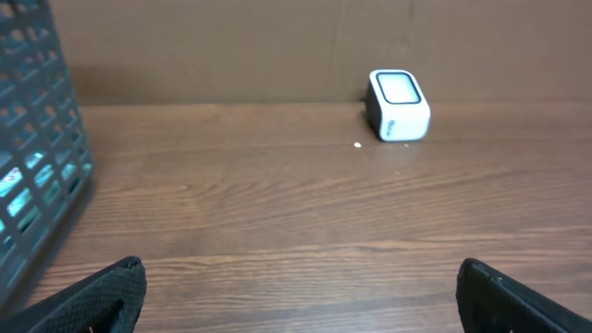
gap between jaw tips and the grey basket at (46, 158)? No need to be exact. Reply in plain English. The distance separating the grey basket from the fingertips is 0.33 m.
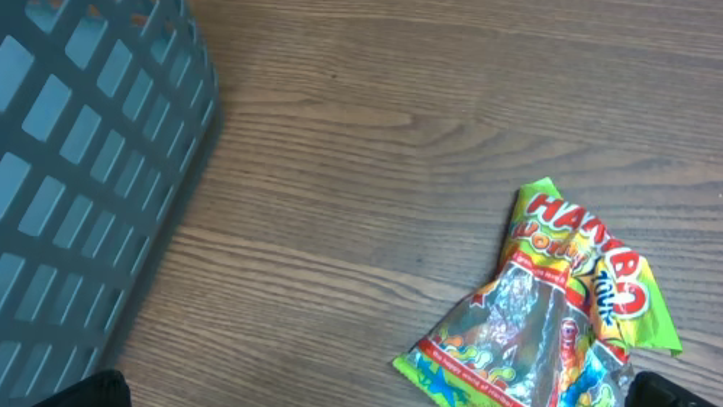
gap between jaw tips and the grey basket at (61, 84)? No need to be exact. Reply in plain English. The distance separating the grey basket from the fingertips is 0.19 m.
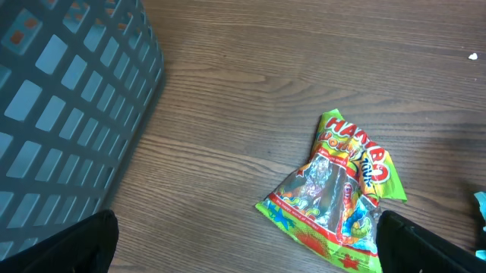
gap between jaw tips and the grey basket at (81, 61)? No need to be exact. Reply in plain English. The distance separating the grey basket from the fingertips is 0.19 m.
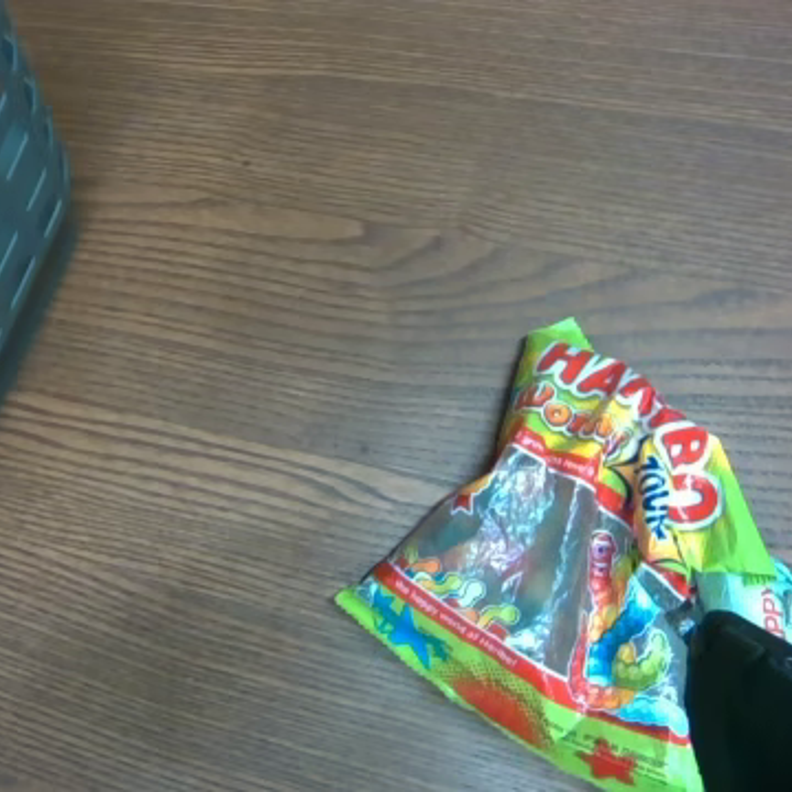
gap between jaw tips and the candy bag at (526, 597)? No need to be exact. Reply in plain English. The distance separating the candy bag at (526, 597) from the fingertips is 0.20 m.
